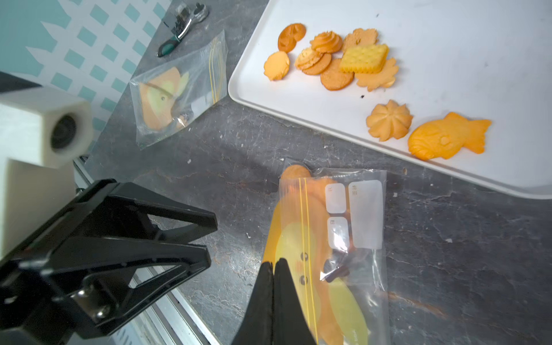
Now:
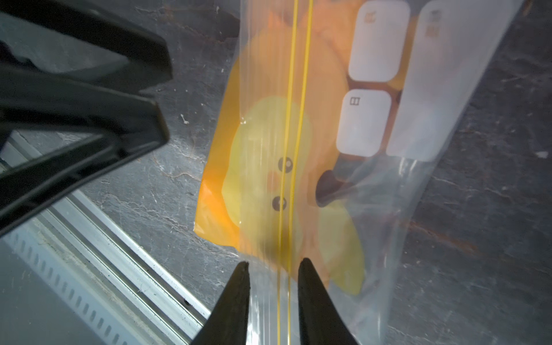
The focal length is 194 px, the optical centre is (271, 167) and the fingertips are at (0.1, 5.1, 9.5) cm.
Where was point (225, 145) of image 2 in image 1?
[273, 249]
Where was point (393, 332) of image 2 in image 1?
out of view
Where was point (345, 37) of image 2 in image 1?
[322, 194]
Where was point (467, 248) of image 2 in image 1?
[437, 311]
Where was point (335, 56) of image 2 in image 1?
[320, 201]
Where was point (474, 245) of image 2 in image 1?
[440, 308]
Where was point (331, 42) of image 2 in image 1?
[317, 196]
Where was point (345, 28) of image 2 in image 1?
[321, 191]
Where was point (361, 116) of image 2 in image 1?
[336, 228]
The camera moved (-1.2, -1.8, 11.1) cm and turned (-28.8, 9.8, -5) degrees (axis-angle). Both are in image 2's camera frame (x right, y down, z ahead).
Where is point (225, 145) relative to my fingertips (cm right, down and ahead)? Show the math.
In image 1: (273, 249)
Lens distortion: small, but non-square pixels can throw off triangulation
Depth by eye ≈ 11.7 cm
Right of the camera = (x − centre x) × depth ÷ focal length = (225 − 271) × 11.7 ÷ 194 = -2.8 cm
Down from the camera = (y − centre y) × depth ÷ focal length = (145 − 167) × 11.7 ÷ 194 = -1.3 cm
Offset = (right, down, depth) − fingertips = (-2.8, -1.3, 11.7) − (0.1, 5.1, 9.5) = (-2.9, -6.4, 2.2) cm
Between the fingers? no
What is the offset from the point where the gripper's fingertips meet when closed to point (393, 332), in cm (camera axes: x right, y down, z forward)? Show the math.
In image 1: out of view, so can't triangulate
Depth by eye ≈ 13.2 cm
Right of the camera ≈ 8.4 cm
Down from the camera ≈ 10.5 cm
Offset = (right, down, depth) − fingertips = (8.4, 10.5, 13.2) − (0.1, 5.1, 9.5) = (8.3, 5.4, 3.7) cm
Between the fingers? no
